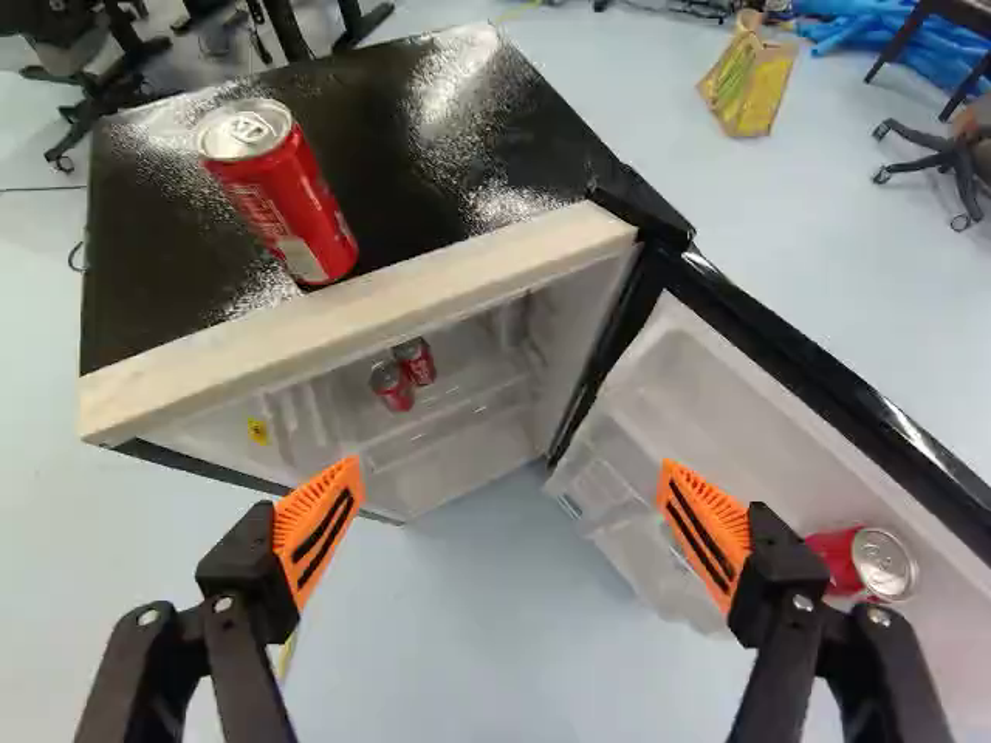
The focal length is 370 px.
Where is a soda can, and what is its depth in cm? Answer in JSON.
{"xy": [282, 192], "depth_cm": 21.8}
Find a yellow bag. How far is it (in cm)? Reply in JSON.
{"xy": [751, 73], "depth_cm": 147.6}
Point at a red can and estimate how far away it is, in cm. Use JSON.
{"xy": [863, 565], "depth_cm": 27.2}
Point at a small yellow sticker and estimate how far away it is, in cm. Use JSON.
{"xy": [259, 432], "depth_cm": 39.7}
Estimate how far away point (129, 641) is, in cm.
9.2
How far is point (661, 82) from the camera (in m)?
1.863
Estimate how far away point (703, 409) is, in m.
0.368
